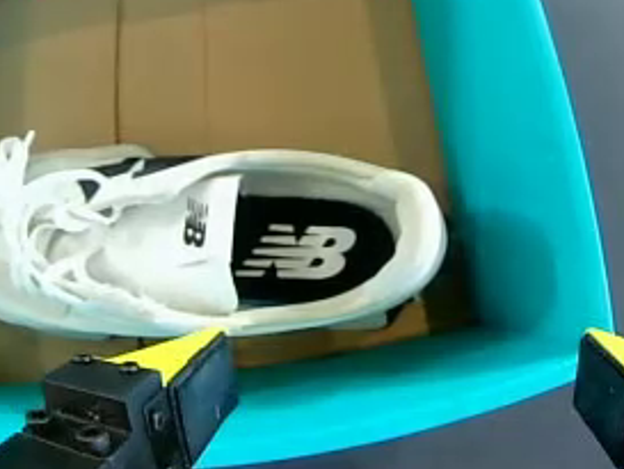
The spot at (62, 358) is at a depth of 28.0 cm.
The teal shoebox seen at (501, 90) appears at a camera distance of 20.9 cm.
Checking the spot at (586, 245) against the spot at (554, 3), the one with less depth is the spot at (586, 245).
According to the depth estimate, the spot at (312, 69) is 30.0 cm from the camera.
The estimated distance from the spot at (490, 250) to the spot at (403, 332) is 7.8 cm.
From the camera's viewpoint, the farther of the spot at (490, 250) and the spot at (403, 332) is the spot at (403, 332).
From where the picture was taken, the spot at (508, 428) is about 29.1 cm away.
